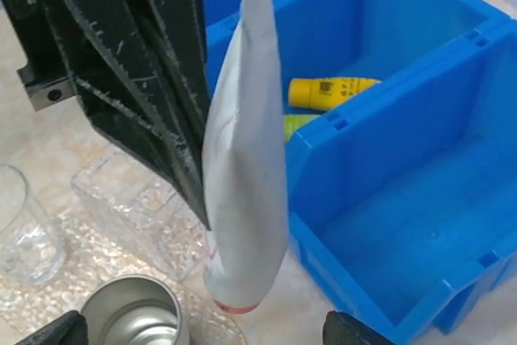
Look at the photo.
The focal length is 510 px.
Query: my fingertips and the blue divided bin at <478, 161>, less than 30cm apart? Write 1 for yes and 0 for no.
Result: 0
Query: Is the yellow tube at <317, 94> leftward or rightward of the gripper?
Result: right
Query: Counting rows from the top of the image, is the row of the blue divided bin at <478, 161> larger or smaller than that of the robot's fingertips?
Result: smaller
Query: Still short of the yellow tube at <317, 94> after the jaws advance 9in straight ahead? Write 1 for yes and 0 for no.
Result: 1
